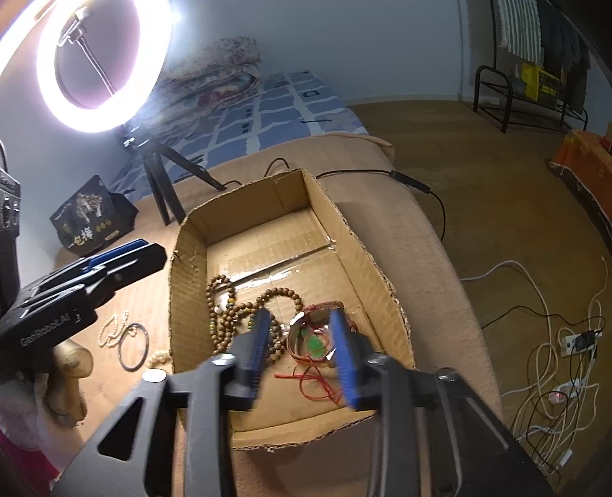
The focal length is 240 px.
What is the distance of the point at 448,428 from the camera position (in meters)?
0.042

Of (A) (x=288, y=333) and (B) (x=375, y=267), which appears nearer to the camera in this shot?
(B) (x=375, y=267)

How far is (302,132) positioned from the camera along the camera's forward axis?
0.491 metres

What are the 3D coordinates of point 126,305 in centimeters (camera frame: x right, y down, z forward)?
(-27.6, 8.1, 29.1)

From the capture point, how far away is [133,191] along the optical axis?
560 mm

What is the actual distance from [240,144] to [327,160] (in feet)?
0.903

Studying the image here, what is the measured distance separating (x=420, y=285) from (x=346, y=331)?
15.9cm

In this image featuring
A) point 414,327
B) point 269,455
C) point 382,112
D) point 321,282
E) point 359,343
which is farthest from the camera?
point 382,112

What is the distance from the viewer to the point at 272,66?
1.061m

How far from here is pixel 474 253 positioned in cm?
55.0

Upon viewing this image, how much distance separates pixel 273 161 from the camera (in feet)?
1.242

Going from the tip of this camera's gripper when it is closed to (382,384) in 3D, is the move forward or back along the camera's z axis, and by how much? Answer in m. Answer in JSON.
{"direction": "back", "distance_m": 0.064}

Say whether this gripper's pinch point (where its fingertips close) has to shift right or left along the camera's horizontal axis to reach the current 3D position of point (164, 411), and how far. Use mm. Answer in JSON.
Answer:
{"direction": "left", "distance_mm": 43}

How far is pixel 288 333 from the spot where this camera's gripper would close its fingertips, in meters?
0.072

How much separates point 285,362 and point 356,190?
9.59 inches

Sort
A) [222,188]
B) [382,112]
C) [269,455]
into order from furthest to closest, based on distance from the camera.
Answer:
[382,112] → [222,188] → [269,455]

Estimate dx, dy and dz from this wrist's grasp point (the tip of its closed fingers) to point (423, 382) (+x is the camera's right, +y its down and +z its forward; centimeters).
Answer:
(4.1, 0.8, -6.4)

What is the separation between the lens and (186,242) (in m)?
0.260

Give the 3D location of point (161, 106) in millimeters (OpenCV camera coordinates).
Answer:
(-620, -654, 754)

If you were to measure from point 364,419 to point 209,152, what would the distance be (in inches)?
25.30

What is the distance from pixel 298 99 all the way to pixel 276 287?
28.38 inches

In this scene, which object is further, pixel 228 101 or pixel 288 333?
pixel 228 101

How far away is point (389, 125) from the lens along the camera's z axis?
3.491 ft

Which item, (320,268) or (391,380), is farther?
(320,268)

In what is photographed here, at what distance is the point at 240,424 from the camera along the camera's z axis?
165mm

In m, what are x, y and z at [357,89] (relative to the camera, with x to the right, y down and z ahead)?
(0.367, -1.069, 1.221)

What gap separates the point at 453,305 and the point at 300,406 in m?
0.176
